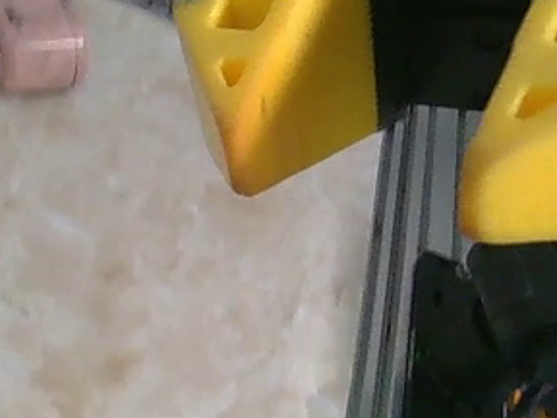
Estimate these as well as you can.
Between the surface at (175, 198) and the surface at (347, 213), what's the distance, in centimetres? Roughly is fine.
Best guess: 14cm.
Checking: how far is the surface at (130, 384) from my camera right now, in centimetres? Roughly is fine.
44cm or so.
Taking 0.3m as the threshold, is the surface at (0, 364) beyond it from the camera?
yes
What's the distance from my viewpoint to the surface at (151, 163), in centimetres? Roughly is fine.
The camera is 56cm from the surface at (151, 163).
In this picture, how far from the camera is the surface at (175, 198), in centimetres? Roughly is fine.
55cm from the camera.
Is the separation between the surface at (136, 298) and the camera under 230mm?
no
